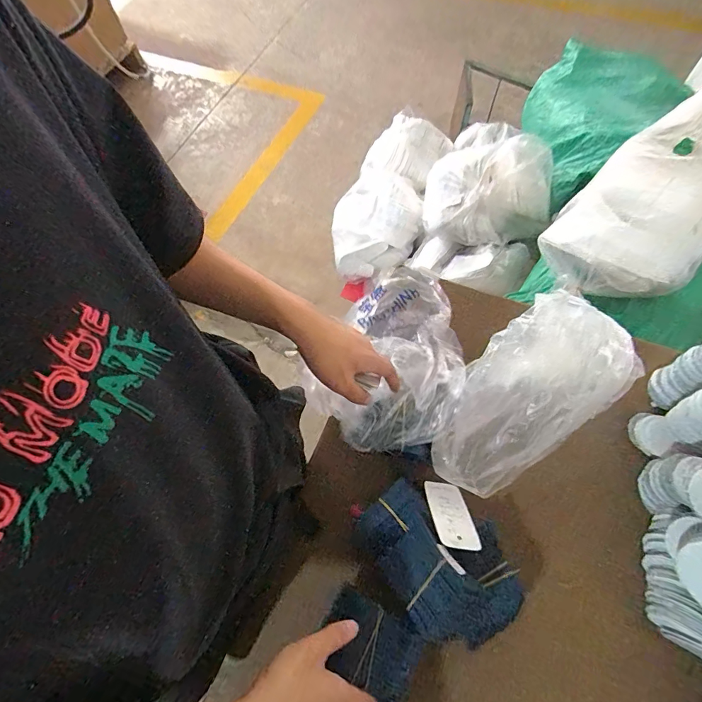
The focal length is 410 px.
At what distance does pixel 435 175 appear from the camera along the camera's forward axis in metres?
1.337

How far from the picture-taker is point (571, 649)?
1.668 ft

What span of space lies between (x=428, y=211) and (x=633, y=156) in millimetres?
546

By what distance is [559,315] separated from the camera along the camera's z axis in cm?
53.4

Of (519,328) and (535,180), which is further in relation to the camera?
(535,180)

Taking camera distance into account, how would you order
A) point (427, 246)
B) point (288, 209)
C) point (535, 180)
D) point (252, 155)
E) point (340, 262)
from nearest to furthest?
point (535, 180)
point (427, 246)
point (340, 262)
point (288, 209)
point (252, 155)

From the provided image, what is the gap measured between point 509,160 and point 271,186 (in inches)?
43.79

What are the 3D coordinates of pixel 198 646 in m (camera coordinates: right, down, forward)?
(-0.117, 0.226, 0.314)

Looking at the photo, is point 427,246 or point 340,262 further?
point 340,262

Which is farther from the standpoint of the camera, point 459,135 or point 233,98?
point 233,98

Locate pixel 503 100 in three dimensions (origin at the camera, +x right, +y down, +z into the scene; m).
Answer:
(0.858, -1.407, 2.313)

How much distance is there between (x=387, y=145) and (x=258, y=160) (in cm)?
75.0

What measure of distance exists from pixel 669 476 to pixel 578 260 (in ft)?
1.991

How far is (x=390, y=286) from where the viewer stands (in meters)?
0.682

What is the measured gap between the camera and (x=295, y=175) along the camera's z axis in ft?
6.477

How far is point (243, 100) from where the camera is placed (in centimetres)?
225.6

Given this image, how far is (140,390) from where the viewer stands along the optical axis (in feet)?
0.781

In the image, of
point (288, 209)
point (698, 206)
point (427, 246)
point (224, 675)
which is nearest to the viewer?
point (224, 675)

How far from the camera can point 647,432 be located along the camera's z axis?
0.580 meters

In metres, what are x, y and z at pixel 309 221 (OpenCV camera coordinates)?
(-0.182, -0.568, 1.809)

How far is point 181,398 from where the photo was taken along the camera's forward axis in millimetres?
280

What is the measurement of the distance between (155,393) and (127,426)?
0.098 feet

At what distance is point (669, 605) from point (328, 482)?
41.4 cm
